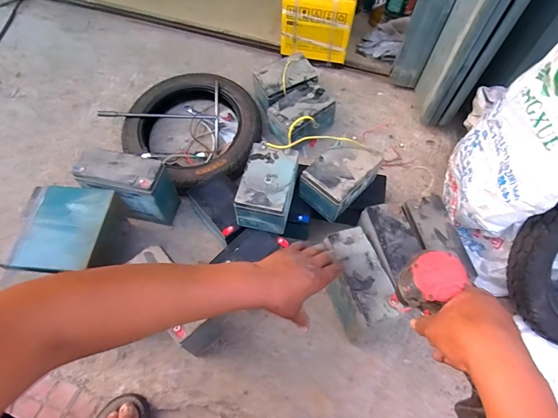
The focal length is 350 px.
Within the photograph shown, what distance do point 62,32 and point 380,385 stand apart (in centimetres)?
132.7

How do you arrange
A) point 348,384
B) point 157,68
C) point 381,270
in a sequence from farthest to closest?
1. point 157,68
2. point 348,384
3. point 381,270

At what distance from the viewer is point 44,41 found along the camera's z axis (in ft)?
3.47

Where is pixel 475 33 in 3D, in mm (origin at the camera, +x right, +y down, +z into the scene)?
(409, -365, 720)

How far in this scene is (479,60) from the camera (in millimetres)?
764

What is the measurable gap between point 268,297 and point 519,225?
1.694 feet

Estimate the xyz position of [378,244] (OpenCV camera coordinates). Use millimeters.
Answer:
(183, 66, 638)

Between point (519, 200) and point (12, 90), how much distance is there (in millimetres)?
1320

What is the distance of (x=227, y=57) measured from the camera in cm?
106.9

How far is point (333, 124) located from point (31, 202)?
736 mm

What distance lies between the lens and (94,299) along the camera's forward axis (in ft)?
1.03

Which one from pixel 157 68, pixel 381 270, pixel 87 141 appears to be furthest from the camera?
pixel 157 68

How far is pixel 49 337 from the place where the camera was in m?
0.28

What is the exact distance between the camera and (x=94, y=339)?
0.32 m

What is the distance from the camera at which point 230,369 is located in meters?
0.69

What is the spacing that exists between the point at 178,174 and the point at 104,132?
12.01 inches

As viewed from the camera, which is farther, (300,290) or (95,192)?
(95,192)

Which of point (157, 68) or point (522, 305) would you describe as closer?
point (522, 305)

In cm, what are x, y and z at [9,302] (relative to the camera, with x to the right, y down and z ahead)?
(-21.6, 7.5, 27.9)

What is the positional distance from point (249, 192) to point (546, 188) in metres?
0.47

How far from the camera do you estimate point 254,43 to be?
1.09 metres

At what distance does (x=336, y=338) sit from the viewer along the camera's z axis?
2.356 feet

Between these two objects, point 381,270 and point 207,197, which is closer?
point 381,270
